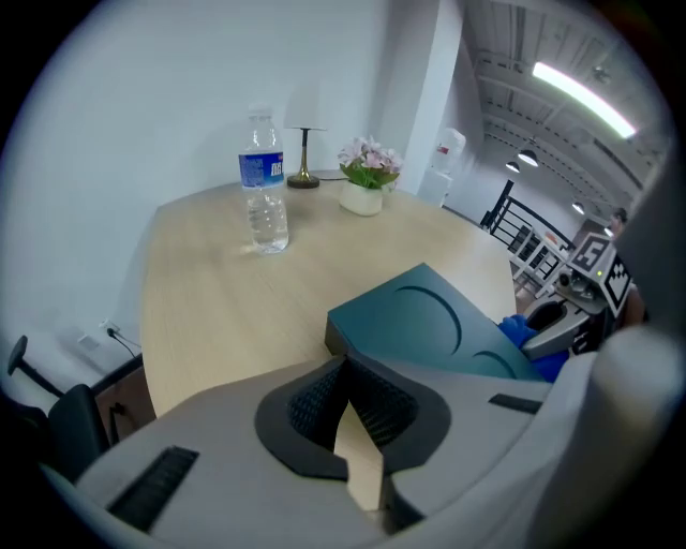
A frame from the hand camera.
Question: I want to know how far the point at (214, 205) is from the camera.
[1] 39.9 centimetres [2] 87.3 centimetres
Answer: [1]

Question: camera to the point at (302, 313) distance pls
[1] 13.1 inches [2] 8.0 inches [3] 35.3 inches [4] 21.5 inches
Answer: [2]

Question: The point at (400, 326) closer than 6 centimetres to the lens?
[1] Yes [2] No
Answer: [2]

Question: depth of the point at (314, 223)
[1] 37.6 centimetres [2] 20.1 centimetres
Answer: [1]

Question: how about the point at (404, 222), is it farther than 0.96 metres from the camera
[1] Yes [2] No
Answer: [2]

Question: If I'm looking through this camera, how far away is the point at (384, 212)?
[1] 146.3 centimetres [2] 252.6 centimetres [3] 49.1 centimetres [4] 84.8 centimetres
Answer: [3]

